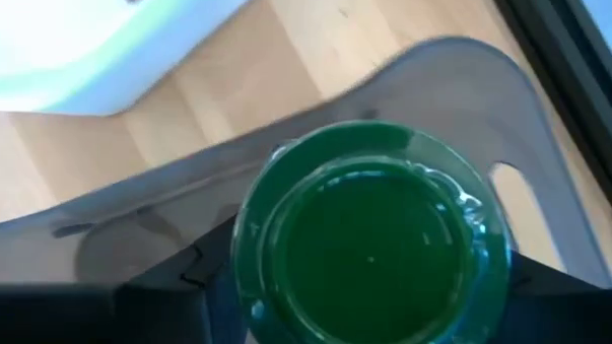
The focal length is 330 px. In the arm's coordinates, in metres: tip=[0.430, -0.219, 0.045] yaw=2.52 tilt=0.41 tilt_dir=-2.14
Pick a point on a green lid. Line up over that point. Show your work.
Green lid: pixel (374, 233)
Where the gripper would land: (337, 217)
Gap right in the picture ≈ 0.003 m
Gap up in the picture ≈ 0.003 m
Picture right, in the arm's axes = (cos(yaw), sin(yaw)) = (cos(2.52), sin(2.52)) = (-0.813, 0.582)
Picture up, in the arm's axes = (-sin(yaw), cos(yaw)) = (-0.582, -0.813)
Move = gap right × picture right + gap up × picture up = 0.003 × (-0.813, 0.582) + 0.003 × (-0.582, -0.813) = (-0.004, -0.001) m
Goal = tip + move = (0.430, -0.219) + (-0.004, -0.001) = (0.426, -0.220) m
Length of the move = √((-0.004)² + (-0.001)²) = 0.004 m
Lined up to begin with (within 0.02 m)? 0.004 < 0.02, so yes
